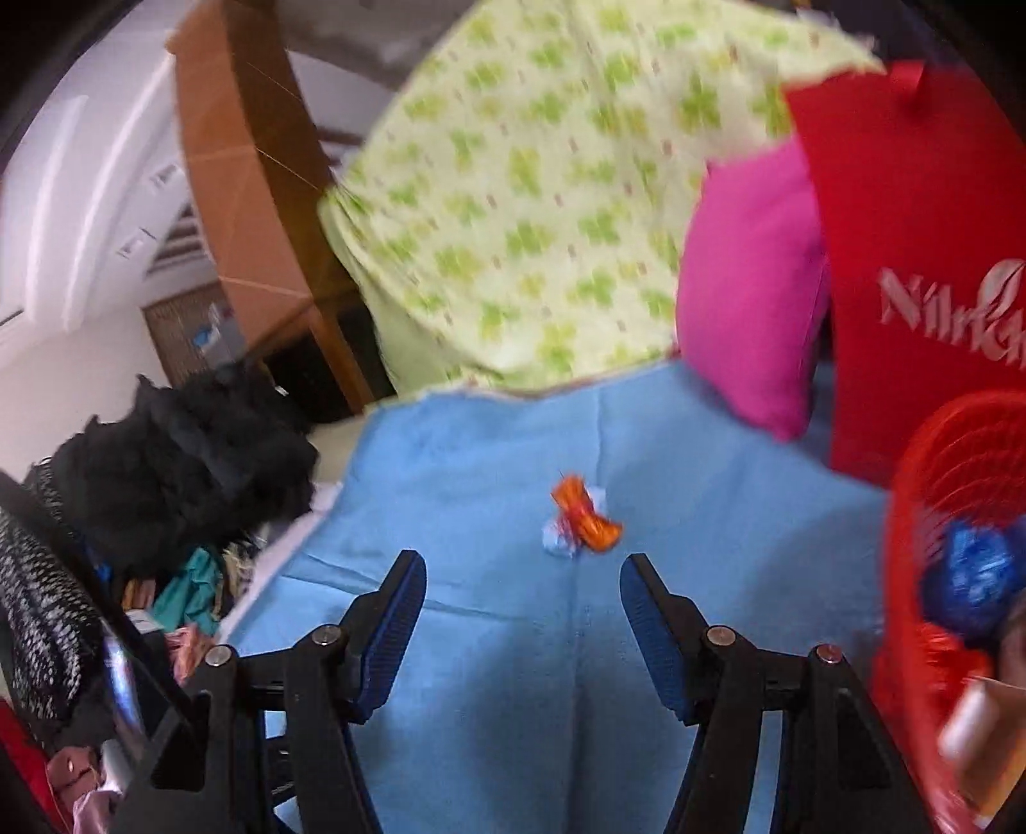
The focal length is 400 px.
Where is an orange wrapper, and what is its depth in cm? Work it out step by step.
Pixel: (596, 531)
Opposite edges: (558, 484), (612, 546)
Apparent size = sqrt((612 - 558)**2 + (546 - 484)**2) = 82 px
Actual size ~ 6.9 cm
Distance = focal length * actual size / apparent size = 400 * 6.9 / 82 = 33.7 cm
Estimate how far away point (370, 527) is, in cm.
56.4
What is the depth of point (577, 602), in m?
0.293
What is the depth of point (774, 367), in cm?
34.8
